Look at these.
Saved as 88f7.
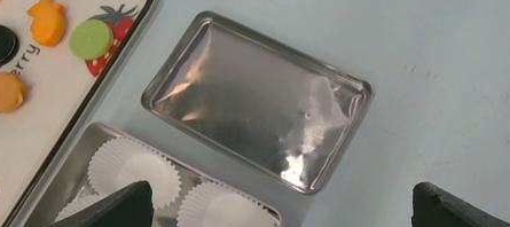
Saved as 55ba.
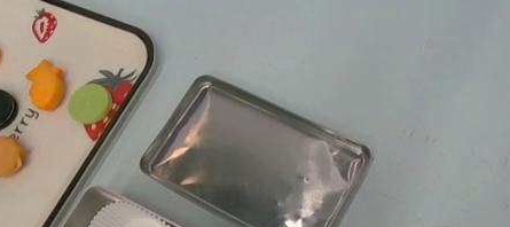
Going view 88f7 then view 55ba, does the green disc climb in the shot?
no

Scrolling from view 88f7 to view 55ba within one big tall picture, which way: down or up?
up

